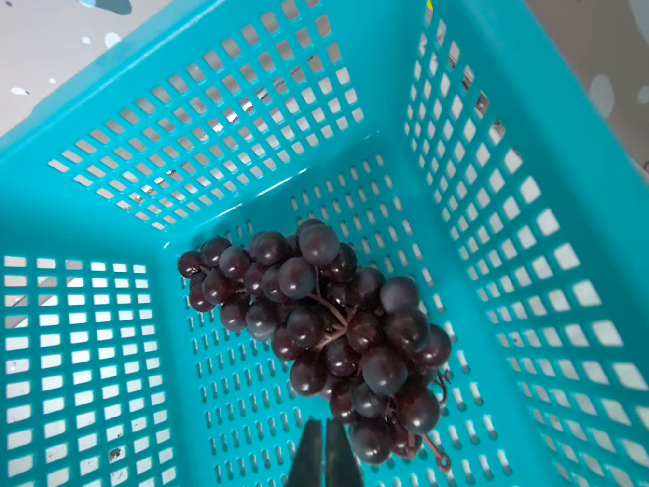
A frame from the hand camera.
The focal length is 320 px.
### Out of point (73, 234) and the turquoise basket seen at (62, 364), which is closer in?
turquoise basket seen at (62, 364)

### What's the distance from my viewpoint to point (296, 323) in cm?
15.1

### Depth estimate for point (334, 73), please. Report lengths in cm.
17.5

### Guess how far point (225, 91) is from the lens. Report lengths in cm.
16.8

